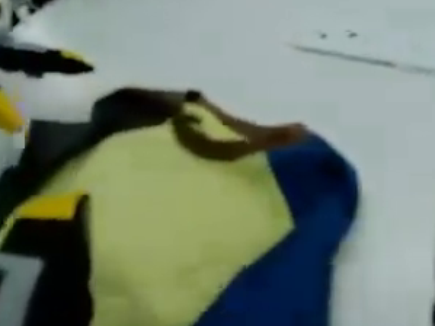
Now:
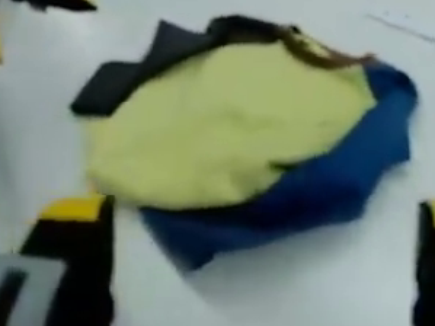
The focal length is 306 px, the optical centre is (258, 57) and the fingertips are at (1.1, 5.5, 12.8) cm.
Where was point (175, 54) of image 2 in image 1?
[52, 160]
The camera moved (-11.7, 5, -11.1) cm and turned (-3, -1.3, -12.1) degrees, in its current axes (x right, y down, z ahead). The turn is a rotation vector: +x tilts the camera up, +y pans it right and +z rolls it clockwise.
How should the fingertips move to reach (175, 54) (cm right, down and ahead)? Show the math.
Match in image 1: (52, 160)
Lens distortion: too large to triangulate
Estimated depth ≈ 35.5 cm
Right of the camera ≈ -9.9 cm
Down from the camera ≈ -0.4 cm
Offset = (right, down, depth) − fingertips = (-9.9, -0.4, 35.5) − (1.1, 5.5, 12.8) = (-11.0, -5.9, 22.7) cm
Between the fingers? no
